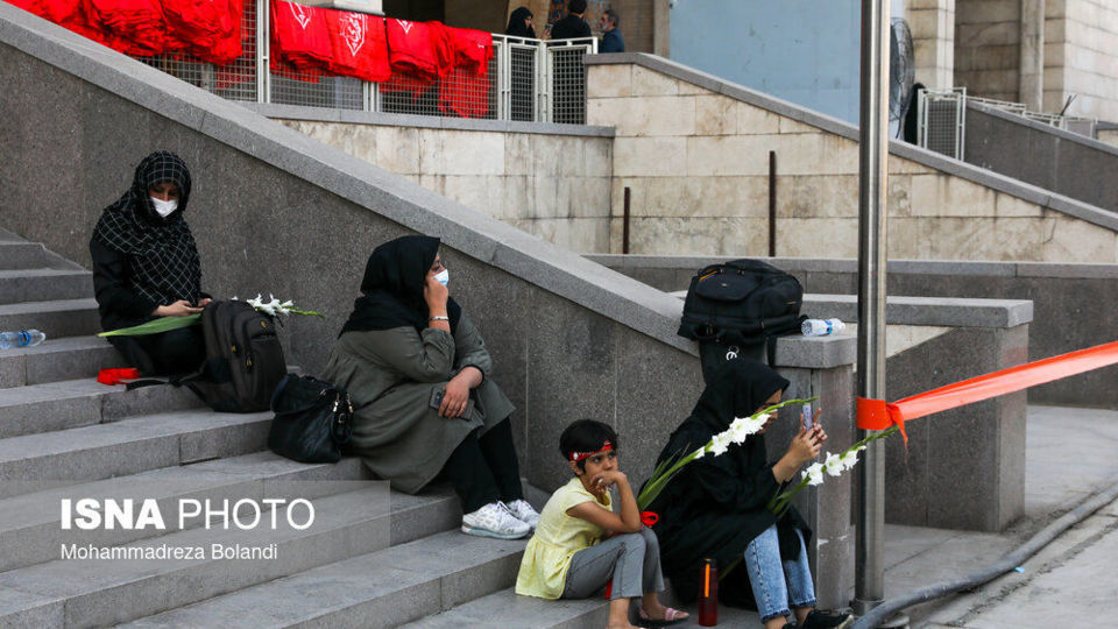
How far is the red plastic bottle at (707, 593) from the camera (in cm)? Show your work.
Edge pixels: (708, 558), (707, 627)
Physical span ≈ 27.8 cm
Span in the image = sqrt((708 - 707)^2 + (627 - 558)^2) = 69 px
Focal length ≈ 2790 px
Depth = focal length * physical span / span in the image = 2790 * 27.8 / 69 = 1124.1 cm
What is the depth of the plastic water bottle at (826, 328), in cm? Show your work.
Edge pixels: (801, 328), (845, 326)
Physical span ≈ 19.4 cm
Span in the image = sqrt((845 - 801)^2 + (328 - 326)^2) = 44 px
Depth = focal length * physical span / span in the image = 2790 * 19.4 / 44 = 1230.1 cm
